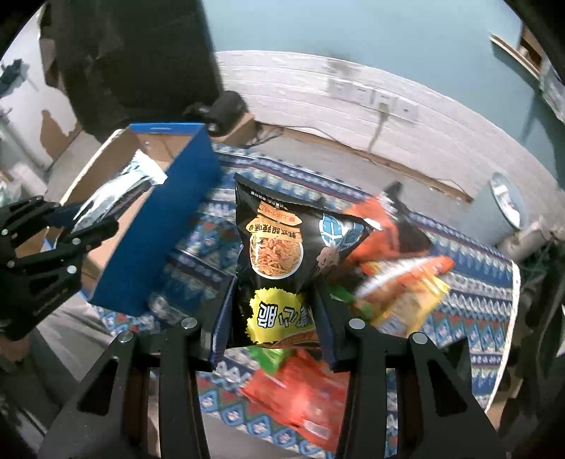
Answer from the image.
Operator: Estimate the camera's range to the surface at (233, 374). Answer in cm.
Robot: 22.8 centimetres
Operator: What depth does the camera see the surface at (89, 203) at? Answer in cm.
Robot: 13.6 centimetres
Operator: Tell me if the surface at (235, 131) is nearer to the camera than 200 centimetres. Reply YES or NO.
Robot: YES
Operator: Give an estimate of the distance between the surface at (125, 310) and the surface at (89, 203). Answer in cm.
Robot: 17.3 centimetres
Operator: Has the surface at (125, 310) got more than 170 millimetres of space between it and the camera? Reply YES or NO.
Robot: YES
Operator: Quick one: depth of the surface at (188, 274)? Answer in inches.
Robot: 11.3 inches
